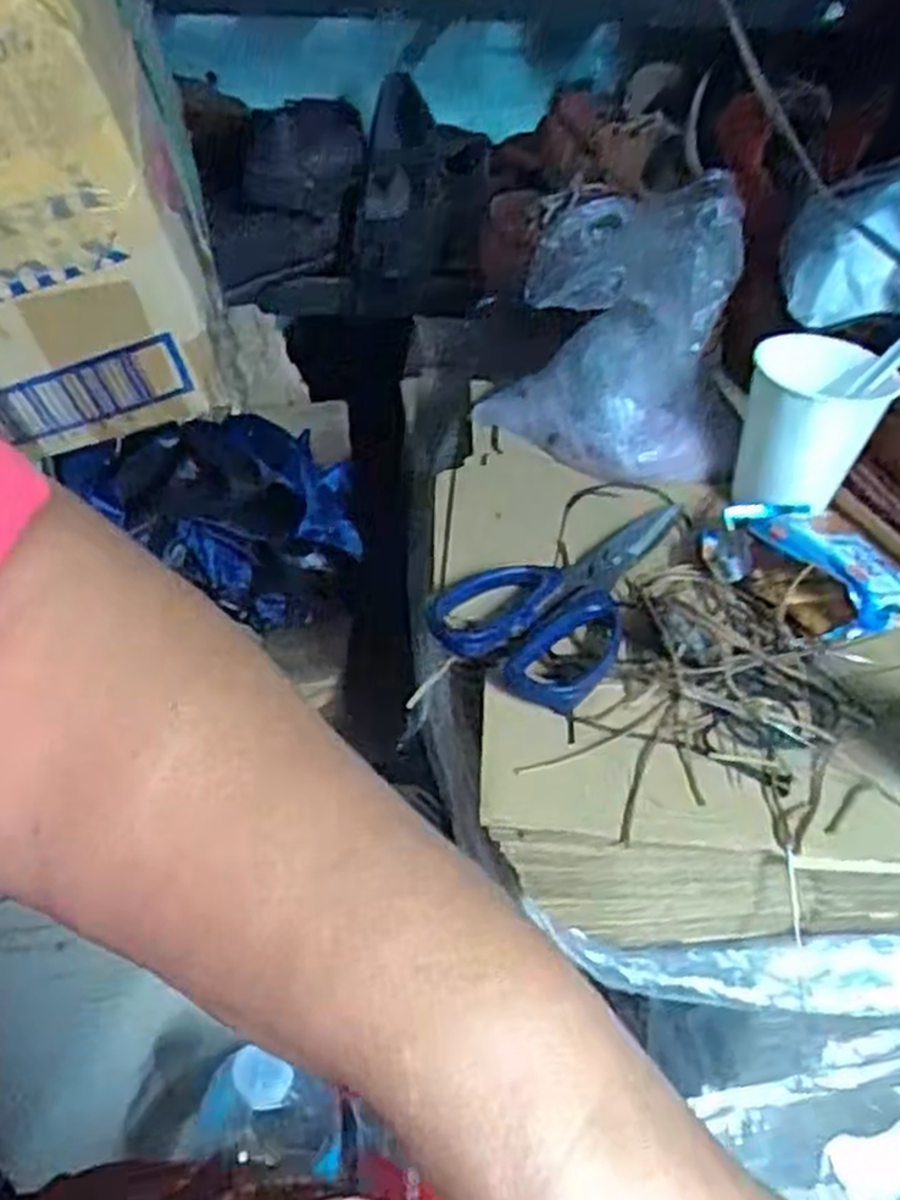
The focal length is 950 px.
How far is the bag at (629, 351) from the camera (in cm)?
52.9
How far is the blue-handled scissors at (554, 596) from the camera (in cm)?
47.0
